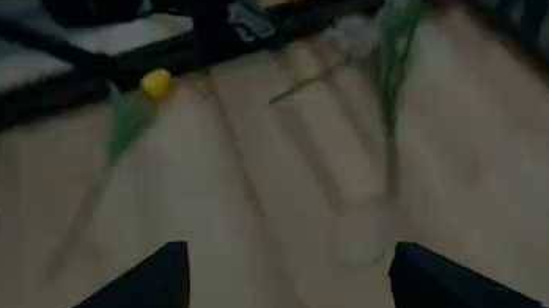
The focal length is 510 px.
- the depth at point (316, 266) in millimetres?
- 508 millimeters.
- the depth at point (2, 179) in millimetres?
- 639 millimeters.
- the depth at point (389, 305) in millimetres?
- 472 millimeters.
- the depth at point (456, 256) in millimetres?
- 499 millimeters.
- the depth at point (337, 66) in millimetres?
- 714 millimeters.
